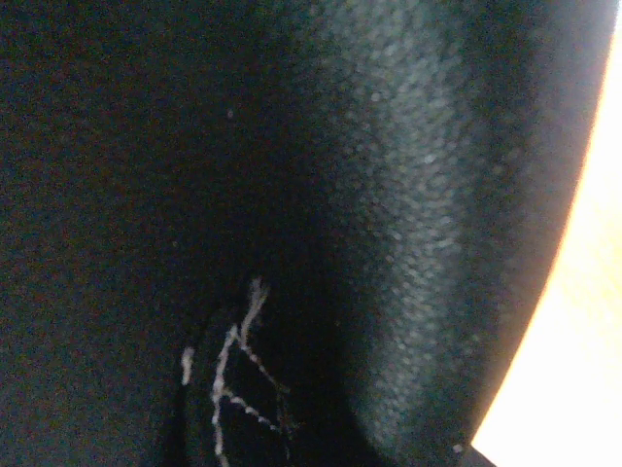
Seen from the camera, point (x=621, y=111) lies at a depth of 17.3 in.
Between point (x=587, y=421) and point (x=613, y=258), the one more in the foreground is point (x=587, y=421).
In terms of distance to the camera, between point (x=619, y=103) and point (x=520, y=451) the larger belongs to point (x=619, y=103).
Relative to the camera, point (x=595, y=320) sits at a depth of 13.0 in.
The real-world distance between point (x=613, y=258) and point (x=520, y=451) is approximately 7.8 in.
